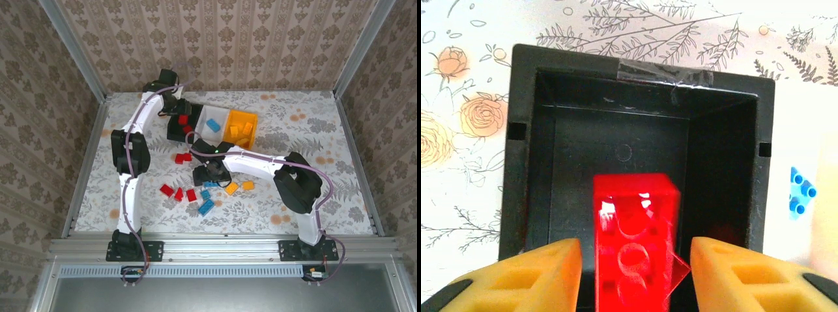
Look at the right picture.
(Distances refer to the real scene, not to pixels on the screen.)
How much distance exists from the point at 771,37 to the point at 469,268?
0.945 feet

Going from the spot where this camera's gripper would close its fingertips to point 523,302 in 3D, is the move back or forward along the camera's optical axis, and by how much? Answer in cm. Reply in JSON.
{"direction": "back", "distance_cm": 3.9}

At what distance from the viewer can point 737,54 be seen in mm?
204

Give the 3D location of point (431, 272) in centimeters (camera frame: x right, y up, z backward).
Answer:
(-13.1, -7.6, -16.5)

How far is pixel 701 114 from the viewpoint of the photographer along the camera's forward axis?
169 mm

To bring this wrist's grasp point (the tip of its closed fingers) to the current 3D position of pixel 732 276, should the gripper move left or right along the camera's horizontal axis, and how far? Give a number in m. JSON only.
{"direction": "right", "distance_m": 0.024}

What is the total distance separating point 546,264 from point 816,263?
0.780ft

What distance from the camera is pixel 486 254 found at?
17.1 cm

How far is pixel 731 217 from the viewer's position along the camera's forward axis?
134 mm

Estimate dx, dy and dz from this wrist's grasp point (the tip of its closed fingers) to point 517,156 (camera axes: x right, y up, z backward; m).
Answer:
(-0.047, 0.034, -0.006)

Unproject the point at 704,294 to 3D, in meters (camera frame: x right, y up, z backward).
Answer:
(0.023, -0.043, -0.079)

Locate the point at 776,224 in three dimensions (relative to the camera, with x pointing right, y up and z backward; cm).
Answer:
(12.2, -5.8, -21.2)

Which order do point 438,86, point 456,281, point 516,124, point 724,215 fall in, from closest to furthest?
point 456,281, point 516,124, point 724,215, point 438,86

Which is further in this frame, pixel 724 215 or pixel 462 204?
pixel 462 204

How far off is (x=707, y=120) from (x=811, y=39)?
0.14 meters

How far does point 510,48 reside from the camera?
171 millimetres

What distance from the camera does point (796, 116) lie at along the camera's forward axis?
215mm

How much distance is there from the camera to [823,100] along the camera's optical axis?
0.722 ft

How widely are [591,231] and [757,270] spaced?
129 millimetres

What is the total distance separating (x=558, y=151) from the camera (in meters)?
0.18

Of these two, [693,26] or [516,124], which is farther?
[693,26]

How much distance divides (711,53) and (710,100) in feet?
0.29

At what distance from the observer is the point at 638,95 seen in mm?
133

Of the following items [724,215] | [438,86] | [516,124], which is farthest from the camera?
[438,86]

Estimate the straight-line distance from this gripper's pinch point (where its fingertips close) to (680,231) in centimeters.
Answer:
10.7

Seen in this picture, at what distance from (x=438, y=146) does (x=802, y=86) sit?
28.2 centimetres

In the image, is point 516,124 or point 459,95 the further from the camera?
point 459,95
